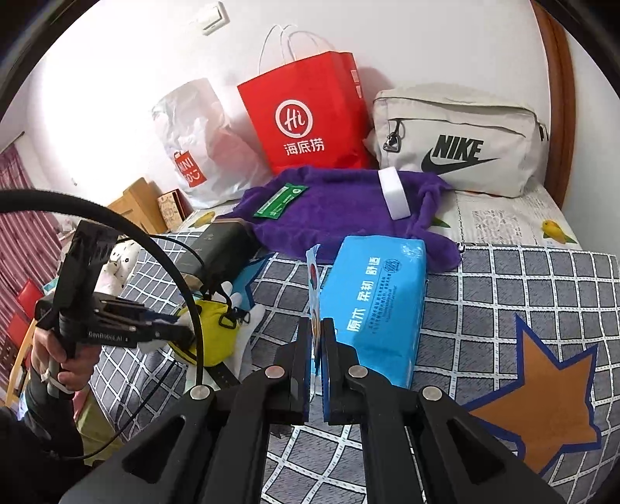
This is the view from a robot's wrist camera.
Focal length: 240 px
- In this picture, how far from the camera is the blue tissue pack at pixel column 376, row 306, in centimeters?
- Somewhere near 18.1 cm.
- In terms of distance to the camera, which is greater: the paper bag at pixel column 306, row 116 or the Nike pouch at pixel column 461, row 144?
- The paper bag is farther.
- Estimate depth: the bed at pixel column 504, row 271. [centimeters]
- Looks like 21.5 cm.
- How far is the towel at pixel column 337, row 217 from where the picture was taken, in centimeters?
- Maybe 38.2 cm.
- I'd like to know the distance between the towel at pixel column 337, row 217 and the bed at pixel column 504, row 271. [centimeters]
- Somewhere around 26.2 cm.
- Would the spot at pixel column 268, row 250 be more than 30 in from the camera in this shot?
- nope
